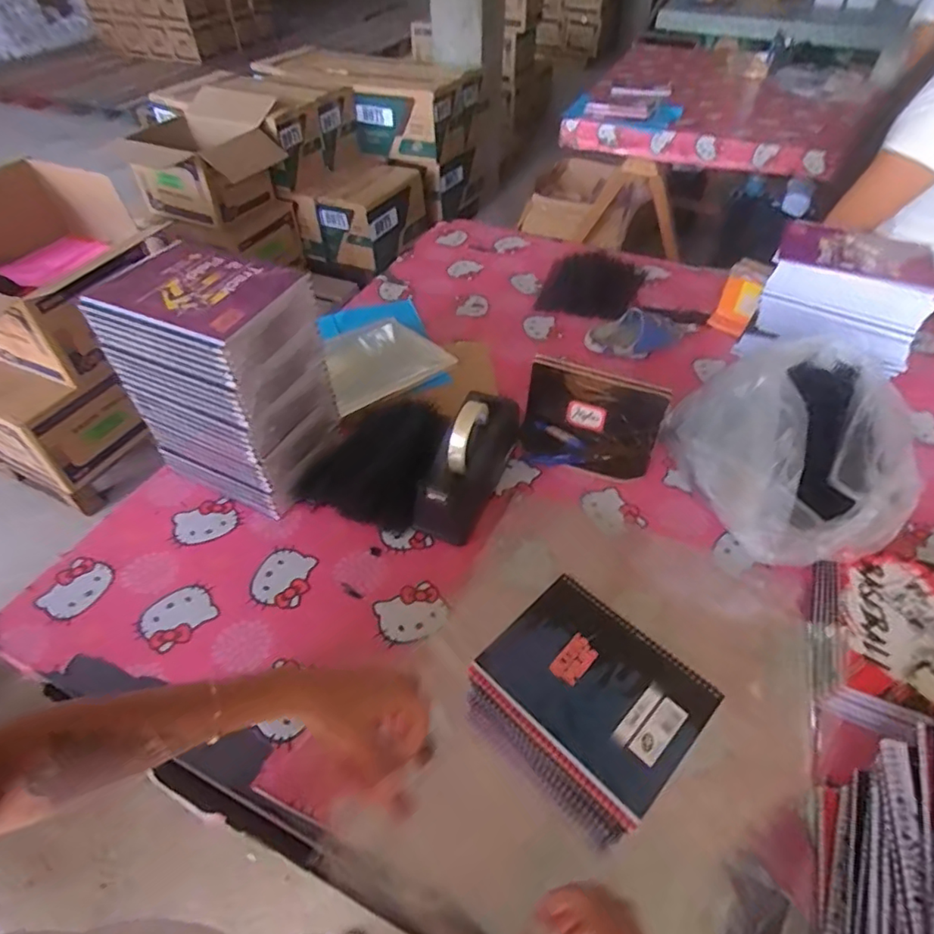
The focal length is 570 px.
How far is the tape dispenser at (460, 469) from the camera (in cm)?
76.7
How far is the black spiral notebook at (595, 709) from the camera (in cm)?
55.7
